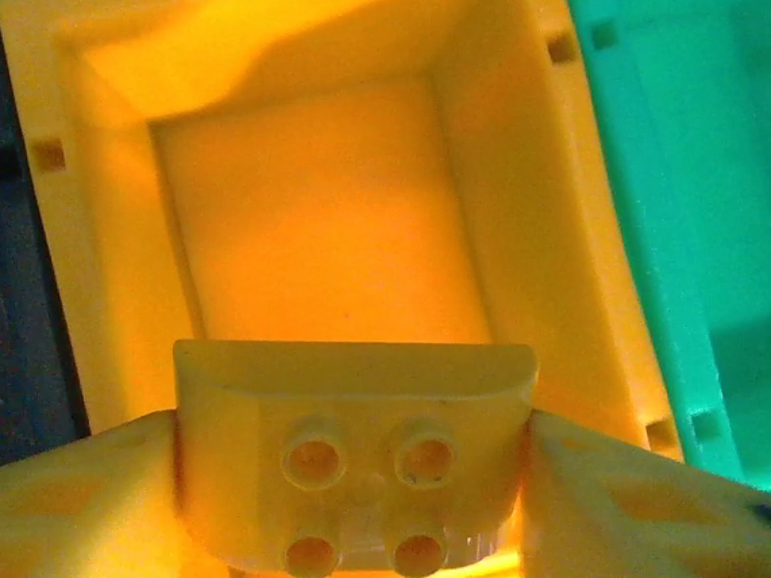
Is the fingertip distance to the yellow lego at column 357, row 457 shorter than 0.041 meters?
Yes.

